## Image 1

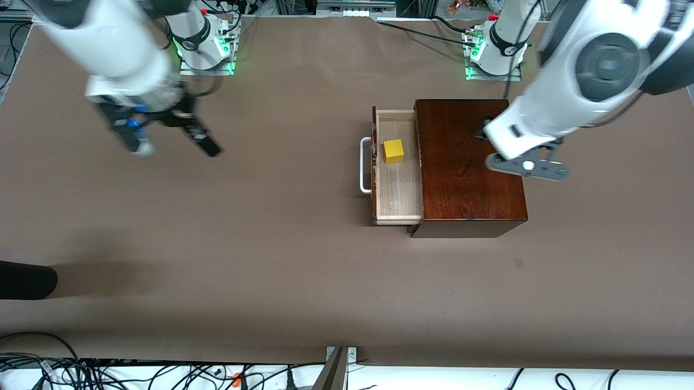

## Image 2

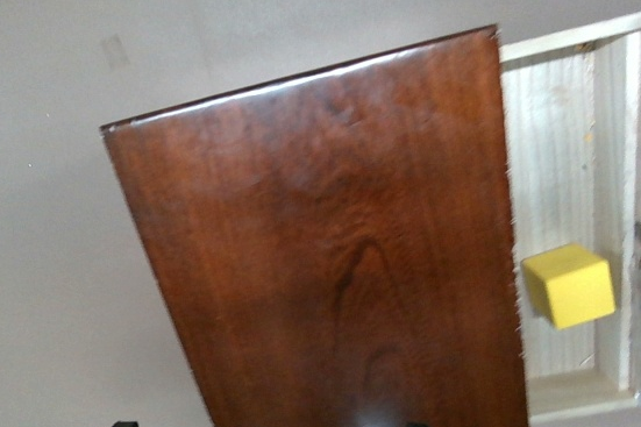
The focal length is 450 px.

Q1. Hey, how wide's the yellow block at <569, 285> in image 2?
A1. 6.8 centimetres

